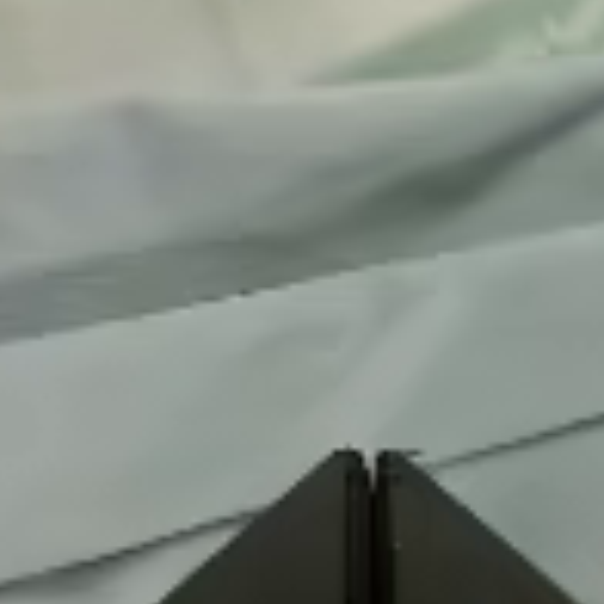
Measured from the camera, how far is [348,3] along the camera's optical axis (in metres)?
0.34

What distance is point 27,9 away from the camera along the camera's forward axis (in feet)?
0.96

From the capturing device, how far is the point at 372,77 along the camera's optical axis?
0.34 metres

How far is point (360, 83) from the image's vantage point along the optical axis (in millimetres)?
339

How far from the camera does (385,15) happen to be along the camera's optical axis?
0.35m

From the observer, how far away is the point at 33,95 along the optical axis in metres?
0.29

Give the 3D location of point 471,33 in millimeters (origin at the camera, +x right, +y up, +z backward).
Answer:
(42, 67, -366)

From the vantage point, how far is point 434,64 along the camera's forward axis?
1.174 feet

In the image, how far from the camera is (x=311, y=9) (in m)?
0.34

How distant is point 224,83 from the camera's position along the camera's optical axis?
31.9 cm
